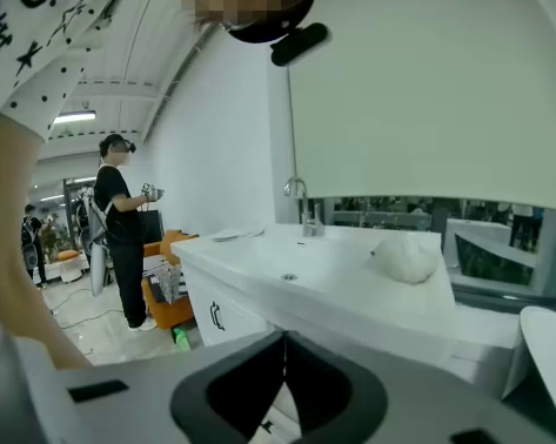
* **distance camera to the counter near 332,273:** 40cm
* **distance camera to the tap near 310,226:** 74cm
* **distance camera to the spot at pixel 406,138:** 63cm
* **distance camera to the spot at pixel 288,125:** 102cm
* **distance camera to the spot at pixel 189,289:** 81cm
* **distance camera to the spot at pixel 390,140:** 67cm
